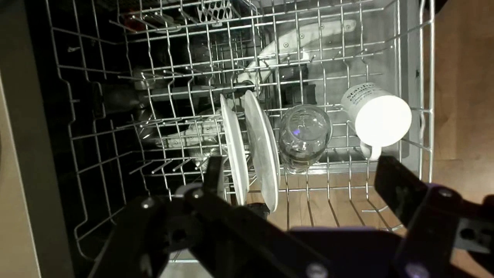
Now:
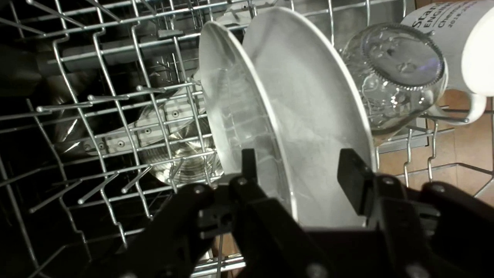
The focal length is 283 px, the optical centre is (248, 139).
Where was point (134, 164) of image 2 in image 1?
[181, 156]
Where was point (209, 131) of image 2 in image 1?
[225, 142]
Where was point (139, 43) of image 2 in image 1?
[191, 90]
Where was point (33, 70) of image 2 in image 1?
[136, 100]
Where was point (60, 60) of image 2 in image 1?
[150, 96]
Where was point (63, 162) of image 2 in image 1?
[143, 149]
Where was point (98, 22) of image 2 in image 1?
[171, 75]
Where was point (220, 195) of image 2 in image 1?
on the gripper
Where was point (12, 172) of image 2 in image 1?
[119, 151]
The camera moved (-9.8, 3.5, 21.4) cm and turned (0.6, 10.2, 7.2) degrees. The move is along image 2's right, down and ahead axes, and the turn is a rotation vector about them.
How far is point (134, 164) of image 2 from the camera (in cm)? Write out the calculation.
In image 1: (181, 156)
Lens distortion: small
Without the rotation = (181, 156) rotated by (-0.6, -10.2, -7.2) degrees = (128, 172)
Shift in y = 172 − 164 = 8 px, too small to triangulate
Depth by eye ≈ 35.3 cm
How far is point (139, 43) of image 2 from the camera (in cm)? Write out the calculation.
In image 1: (191, 90)
Lens distortion: small
Without the rotation = (191, 90) rotated by (-0.6, -10.2, -7.2) degrees = (130, 102)
Shift in y = 102 − 43 = 59 px
Pixels from centre = 102 − 139 = -37 px
Depth = (focal length × move down − pixels from centre × move ahead) ÷ shift = (283 × 3.5 − (-37) × 21.4) ÷ 59 = (990.5 − (-791.8)) ÷ 59 = 1782.3 ÷ 59 = 30.2 cm
